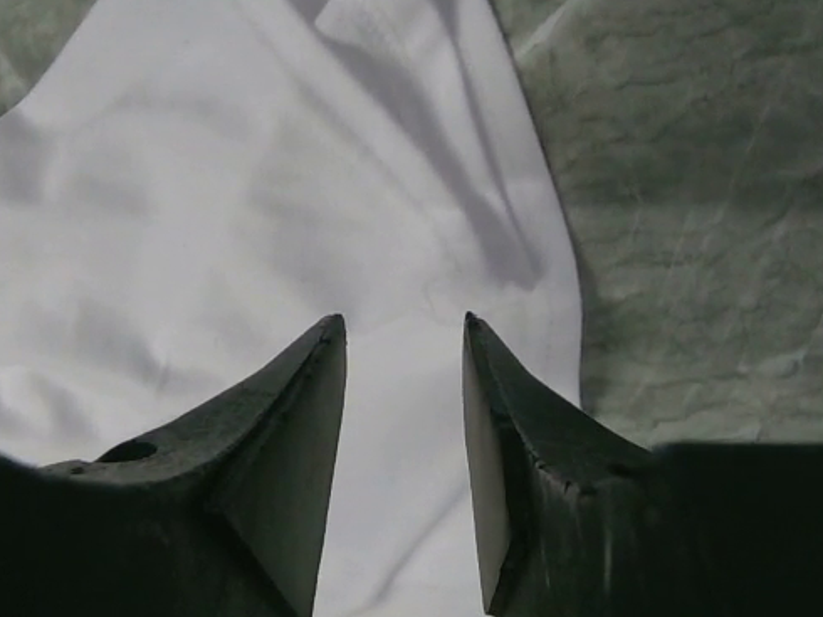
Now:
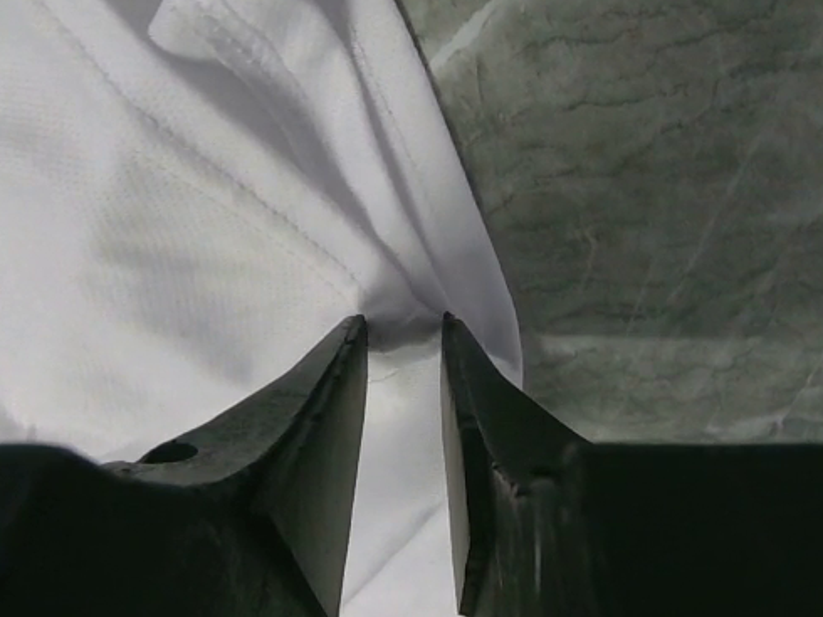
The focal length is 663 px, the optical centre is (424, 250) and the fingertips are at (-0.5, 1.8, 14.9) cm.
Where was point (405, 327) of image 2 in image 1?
[485, 273]
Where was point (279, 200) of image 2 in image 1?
[393, 161]
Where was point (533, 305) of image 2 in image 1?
[590, 255]
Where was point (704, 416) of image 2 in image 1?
[735, 355]
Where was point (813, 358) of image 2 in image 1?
out of view
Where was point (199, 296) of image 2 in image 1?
[319, 246]
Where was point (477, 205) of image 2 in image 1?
[548, 168]
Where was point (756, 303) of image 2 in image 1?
[773, 248]
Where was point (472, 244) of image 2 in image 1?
[543, 202]
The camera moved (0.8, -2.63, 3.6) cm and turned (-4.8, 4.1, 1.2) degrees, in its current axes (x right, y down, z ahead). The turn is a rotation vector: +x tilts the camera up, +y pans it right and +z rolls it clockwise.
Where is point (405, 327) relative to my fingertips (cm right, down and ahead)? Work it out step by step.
Match in image 1: (485, 273)
Lens distortion: small
Without the rotation = (485, 273) rotated by (4.8, -4.1, -1.2) degrees = (437, 217)
Disparity in y = 217 − 327 = -110 px
Pixels from centre = 217 − 250 = -33 px
Depth = (focal length × move down − pixels from centre × move ahead) ÷ disparity = (663 × (-2.63) − (-33) × 3.6) ÷ (-110) = (-1743.69 − (-118.8)) ÷ (-110) = -1624.89 ÷ (-110) = 14.8 cm
Right of the camera = (x − centre x) × depth ÷ focal length = (405 − 424) × 14.8 ÷ 663 = -0.4 cm
Down from the camera = (y − centre y) × depth ÷ focal length = (327 − 250) × 14.8 ÷ 663 = 1.7 cm
Offset = (right, down, depth) − fingertips = (-0.4, 1.7, 14.8) − (-0.5, 1.8, 14.9) = (0.1, -0.1, -0.1) cm
Would the fingertips close on that exact spot? yes
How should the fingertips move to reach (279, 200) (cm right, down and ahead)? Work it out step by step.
Match in image 1: (393, 161)
Lens distortion: small
Without the rotation = (393, 161) rotated by (4.8, -4.1, -1.2) degrees = (342, 104)
Disparity in y = 104 − 200 = -96 px
Pixels from centre = 104 − 250 = -146 px
Depth = (focal length × move down − pixels from centre × move ahead) ÷ disparity = (663 × (-2.63) − (-146) × 3.6) ÷ (-96) = (-1743.69 − (-525.6)) ÷ (-96) = -1218.09 ÷ (-96) = 12.7 cm
Right of the camera = (x − centre x) × depth ÷ focal length = (279 − 424) × 12.7 ÷ 663 = -2.8 cm
Down from the camera = (y − centre y) × depth ÷ focal length = (200 − 250) × 12.7 ÷ 663 = -1.0 cm
Offset = (right, down, depth) − fingertips = (-2.8, -1.0, 12.7) − (-0.5, 1.8, 14.9) = (-2.3, -2.8, -2.2) cm
Would the fingertips close on that exact spot? no
